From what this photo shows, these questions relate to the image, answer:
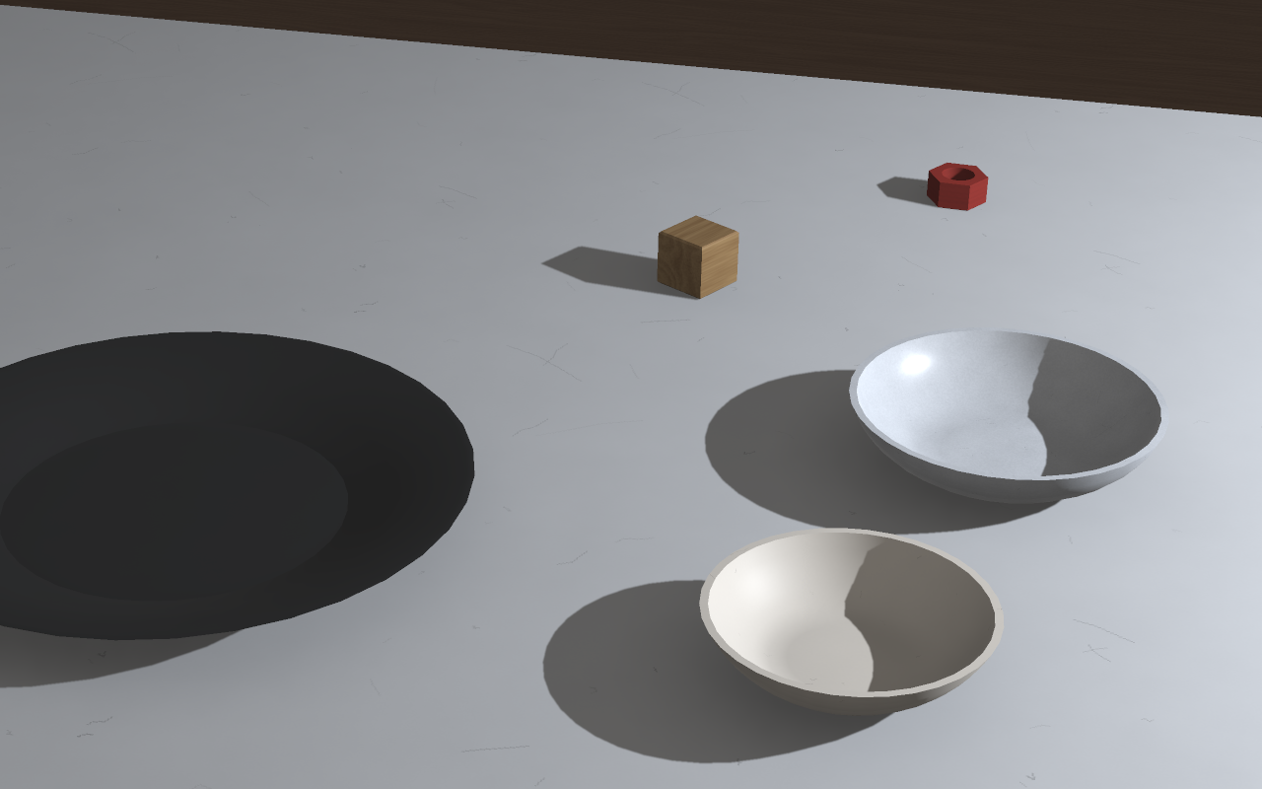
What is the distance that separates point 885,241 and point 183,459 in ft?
1.229

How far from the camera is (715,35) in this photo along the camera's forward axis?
397.4 cm

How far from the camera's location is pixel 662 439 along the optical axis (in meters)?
0.991

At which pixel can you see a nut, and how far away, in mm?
(957, 186), 1192 mm

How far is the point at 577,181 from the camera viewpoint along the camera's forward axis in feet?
3.996

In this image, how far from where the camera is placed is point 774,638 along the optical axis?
859mm

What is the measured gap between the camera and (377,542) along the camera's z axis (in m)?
0.894

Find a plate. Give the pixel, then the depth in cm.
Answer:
[213,482], 94.5 cm

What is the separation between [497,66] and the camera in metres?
1.356

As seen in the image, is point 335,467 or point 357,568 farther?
point 335,467

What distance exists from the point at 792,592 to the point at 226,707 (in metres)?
0.205

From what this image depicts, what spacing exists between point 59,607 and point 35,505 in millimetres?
84

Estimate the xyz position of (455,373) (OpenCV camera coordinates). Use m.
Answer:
(-0.075, -0.009, 1.037)

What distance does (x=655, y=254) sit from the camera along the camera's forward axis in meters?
1.145

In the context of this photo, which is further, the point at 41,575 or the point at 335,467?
the point at 335,467

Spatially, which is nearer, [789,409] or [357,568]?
[357,568]

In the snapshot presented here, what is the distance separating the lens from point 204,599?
87.2 centimetres

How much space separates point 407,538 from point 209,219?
1.099 feet

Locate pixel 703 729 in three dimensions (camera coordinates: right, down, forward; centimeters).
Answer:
(2.4, 11.3, 81.8)
